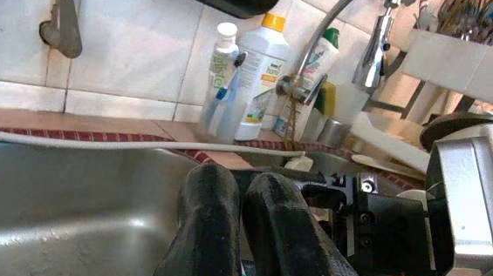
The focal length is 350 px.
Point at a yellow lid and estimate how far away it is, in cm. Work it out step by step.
Location: (272, 22)
Edge pixels: (263, 18), (283, 25)
Size in the image = sqrt((283 - 263)**2 + (25 - 18)**2) = 21 px
Actual size ~ 3.7 cm
Depth = focal length * actual size / size in the image = 350 * 3.7 / 21 = 61.7 cm
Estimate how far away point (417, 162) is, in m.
0.760
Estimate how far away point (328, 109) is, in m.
0.774
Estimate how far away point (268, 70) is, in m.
0.618
